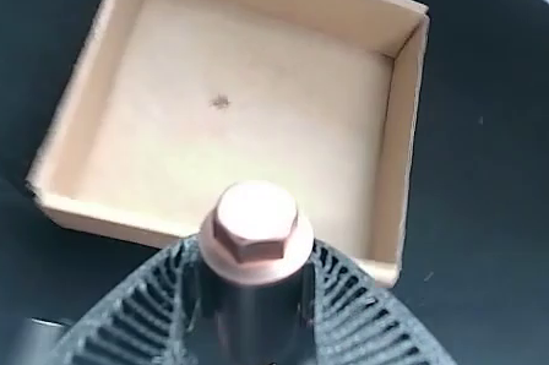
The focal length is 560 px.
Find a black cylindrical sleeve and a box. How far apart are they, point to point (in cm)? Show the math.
Black cylindrical sleeve: at (249, 310), depth ≈ 11.8 cm
Box: at (240, 112), depth ≈ 29.6 cm
Difference in the image plane ≈ 5.6 cm
Depth difference = 29.6 - 11.8 = 17.8 cm
Distance = √(difference in the image plane² + depth difference²) = √(5.6² + 17.8²) = 18.7 cm
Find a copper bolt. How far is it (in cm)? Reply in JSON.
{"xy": [256, 218], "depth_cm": 11.1}
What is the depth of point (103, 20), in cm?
25.9
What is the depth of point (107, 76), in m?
0.28
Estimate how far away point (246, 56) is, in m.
0.31
